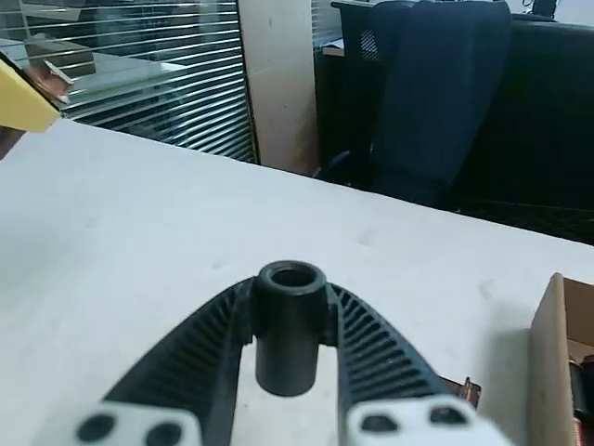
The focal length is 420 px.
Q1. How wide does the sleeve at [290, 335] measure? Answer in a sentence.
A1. It's about 2.1 cm across.

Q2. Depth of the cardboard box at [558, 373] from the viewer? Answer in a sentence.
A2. I'd estimate 21.4 cm.

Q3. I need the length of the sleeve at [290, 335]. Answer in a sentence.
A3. I'd say 4.2 cm.

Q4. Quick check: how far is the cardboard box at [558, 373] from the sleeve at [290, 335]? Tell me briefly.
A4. About 16.9 cm, straight-line.

